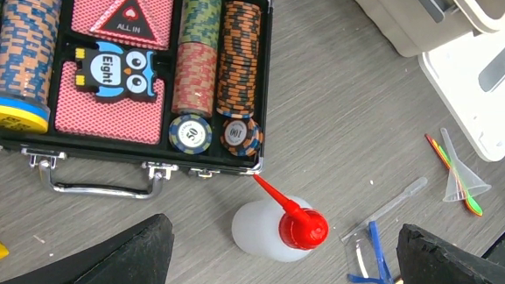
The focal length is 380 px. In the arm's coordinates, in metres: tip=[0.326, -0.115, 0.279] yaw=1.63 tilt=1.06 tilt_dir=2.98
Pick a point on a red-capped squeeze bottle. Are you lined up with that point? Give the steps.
Red-capped squeeze bottle: at (280, 229)
Where the gripper would land if lowered vertically: (191, 234)
Offset right in the picture ~ 0.055 m
Offset up in the picture ~ 0.004 m
Picture right, in the arm's axes = (cos(yaw), sin(yaw)) = (cos(1.63), sin(1.63)) = (-0.059, 0.998)
Picture up, in the arm's axes = (-sin(yaw), cos(yaw)) = (-0.998, -0.059)
Move = offset right * picture right + offset up * picture up = 0.055 * (-0.059, 0.998) + 0.004 * (-0.998, -0.059) = (-0.007, 0.055) m
Goal = tip + move = (0.326, -0.115) + (-0.007, 0.055) = (0.319, -0.060) m
Length of the move = sqrt((-0.007)**2 + 0.055**2) = 0.055 m
Lined up (within 0.02 m)? 0.055 >= 0.02, so no
